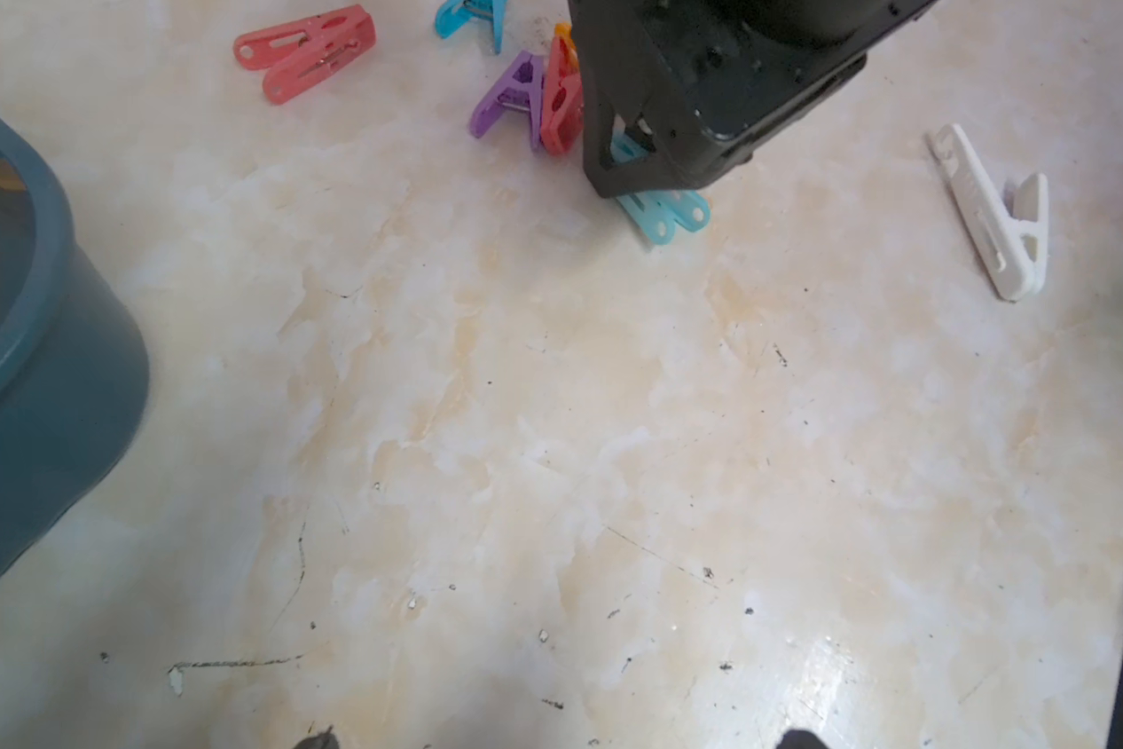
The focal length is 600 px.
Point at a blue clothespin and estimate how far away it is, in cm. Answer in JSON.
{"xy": [481, 1], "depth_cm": 27.0}
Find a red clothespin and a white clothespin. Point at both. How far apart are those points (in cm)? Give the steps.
Red clothespin: pixel (303, 49), depth: about 24.1 cm
White clothespin: pixel (1007, 233), depth: about 23.4 cm
Offset in the image plane: about 28.9 cm
Depth offset = 24.1 - 23.4 = 0.7 cm
Total distance = sqrt(offset in the image plane^2 + depth offset^2) = sqrt(28.9^2 + 0.7^2) = 28.9 cm
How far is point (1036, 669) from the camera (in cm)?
18.5
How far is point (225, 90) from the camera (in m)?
0.245
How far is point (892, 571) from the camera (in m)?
0.193
